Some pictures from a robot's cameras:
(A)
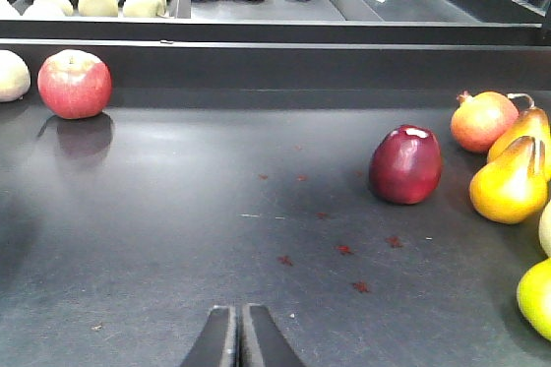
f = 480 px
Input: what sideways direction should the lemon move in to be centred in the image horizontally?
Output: left
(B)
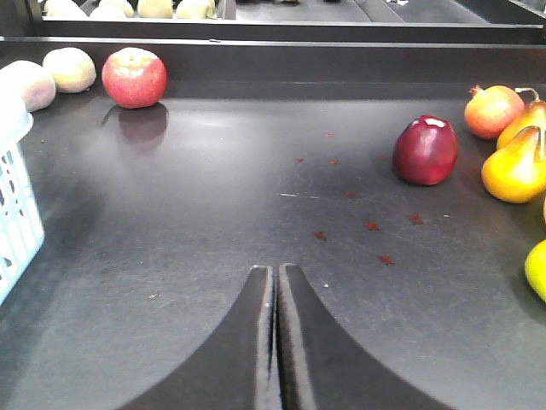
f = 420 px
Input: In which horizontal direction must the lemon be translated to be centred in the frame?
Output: left
